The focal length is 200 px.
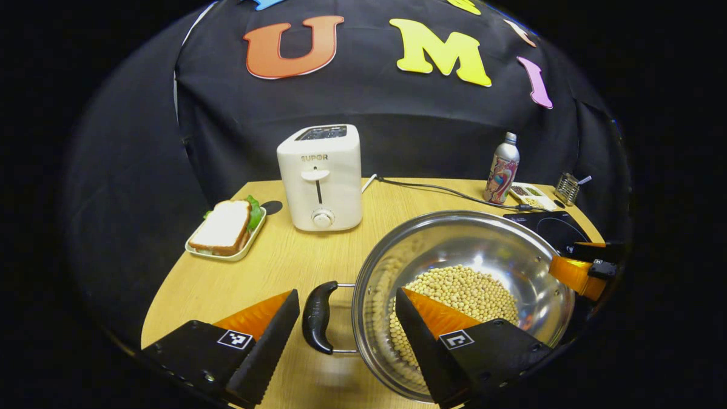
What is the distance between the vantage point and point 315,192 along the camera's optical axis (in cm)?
25.5

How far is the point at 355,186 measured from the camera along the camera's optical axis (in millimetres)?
270

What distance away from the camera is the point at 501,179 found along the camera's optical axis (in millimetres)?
342

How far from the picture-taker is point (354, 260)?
0.844 ft

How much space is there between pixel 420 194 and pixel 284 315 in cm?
37.9

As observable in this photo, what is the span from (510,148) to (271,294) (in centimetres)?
51.1

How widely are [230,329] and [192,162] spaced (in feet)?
2.061

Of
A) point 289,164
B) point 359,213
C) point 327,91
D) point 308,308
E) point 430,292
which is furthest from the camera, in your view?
point 327,91

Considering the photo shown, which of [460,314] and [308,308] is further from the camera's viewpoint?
[308,308]

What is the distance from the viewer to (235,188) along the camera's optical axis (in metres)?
0.529

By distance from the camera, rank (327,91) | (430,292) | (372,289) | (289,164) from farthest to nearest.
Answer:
(327,91)
(289,164)
(430,292)
(372,289)

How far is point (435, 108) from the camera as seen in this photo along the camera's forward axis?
48.1 cm

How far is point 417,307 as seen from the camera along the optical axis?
0.112 m

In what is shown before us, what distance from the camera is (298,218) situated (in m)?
0.284

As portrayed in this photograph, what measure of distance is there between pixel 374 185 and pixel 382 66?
39.0 centimetres

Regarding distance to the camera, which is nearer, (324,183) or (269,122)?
(324,183)

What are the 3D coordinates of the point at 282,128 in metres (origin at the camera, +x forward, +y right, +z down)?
(0.465, -0.219, -0.240)

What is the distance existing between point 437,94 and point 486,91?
202 millimetres

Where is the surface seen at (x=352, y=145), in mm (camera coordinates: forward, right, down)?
(242, -14, -87)

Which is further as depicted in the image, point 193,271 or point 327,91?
point 327,91

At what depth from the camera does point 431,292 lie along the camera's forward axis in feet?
0.646

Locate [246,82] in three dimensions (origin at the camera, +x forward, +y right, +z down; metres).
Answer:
(0.361, -0.318, -0.397)

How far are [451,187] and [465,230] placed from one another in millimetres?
246
